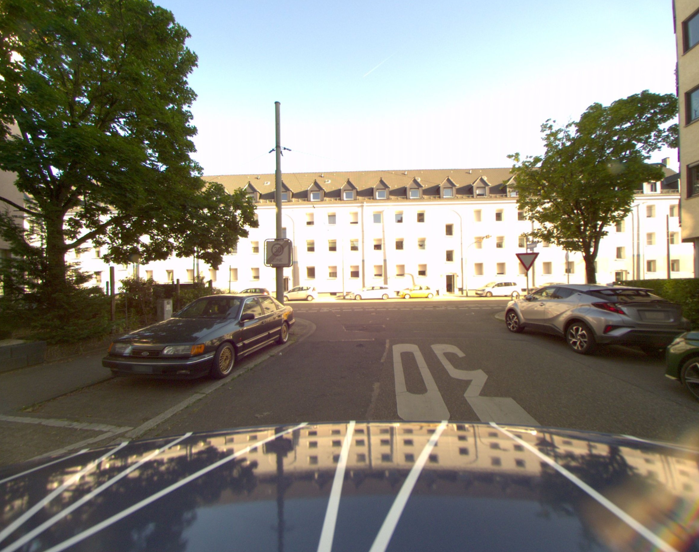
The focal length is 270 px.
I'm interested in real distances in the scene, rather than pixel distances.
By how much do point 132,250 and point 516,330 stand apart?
1519cm

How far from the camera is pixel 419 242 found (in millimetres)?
31697

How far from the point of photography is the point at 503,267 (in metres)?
31.2

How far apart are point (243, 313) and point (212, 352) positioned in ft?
4.73

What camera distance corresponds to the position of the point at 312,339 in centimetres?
863

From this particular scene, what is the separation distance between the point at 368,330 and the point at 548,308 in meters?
5.41

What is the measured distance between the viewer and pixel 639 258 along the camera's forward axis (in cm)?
3036

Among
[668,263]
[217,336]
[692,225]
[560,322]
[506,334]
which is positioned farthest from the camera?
[668,263]

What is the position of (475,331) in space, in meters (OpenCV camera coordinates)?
(4.30, 1.91, 9.19)

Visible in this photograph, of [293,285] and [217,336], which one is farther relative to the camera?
[293,285]

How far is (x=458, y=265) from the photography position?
31.1 meters

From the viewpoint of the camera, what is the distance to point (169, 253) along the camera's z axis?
1228cm

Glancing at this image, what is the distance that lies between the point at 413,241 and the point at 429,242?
6.27 ft

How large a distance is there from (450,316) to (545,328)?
6107 millimetres

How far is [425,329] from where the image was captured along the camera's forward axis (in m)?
9.57

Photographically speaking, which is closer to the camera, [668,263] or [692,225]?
[692,225]

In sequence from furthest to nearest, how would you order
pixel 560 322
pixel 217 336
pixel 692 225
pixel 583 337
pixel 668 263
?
pixel 668 263
pixel 692 225
pixel 560 322
pixel 583 337
pixel 217 336

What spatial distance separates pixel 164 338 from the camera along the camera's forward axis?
15.1ft

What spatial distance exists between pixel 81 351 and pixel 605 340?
1093 centimetres

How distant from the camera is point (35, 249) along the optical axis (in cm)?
526

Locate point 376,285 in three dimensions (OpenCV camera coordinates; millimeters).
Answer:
(2898, 1036, 28417)

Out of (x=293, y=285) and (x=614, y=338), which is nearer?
(x=614, y=338)

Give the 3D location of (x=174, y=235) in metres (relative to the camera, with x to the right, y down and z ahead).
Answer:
(-7.16, -1.62, 11.31)
